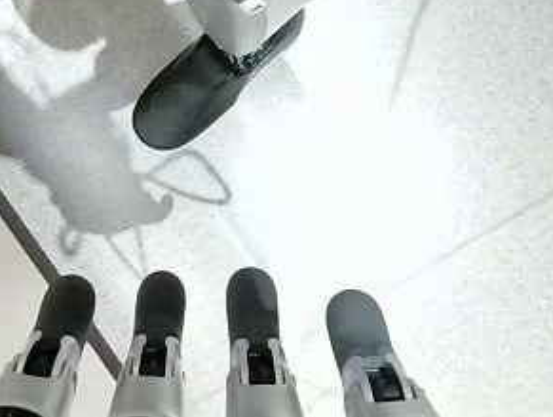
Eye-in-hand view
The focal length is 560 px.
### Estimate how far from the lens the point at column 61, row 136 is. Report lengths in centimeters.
55.8

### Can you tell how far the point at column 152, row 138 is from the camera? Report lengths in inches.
21.7

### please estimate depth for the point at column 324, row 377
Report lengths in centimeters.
59.8

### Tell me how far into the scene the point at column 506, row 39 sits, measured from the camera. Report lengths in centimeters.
59.9

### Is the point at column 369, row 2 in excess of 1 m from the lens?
nope

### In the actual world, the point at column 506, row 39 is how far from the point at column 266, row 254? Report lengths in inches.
11.3

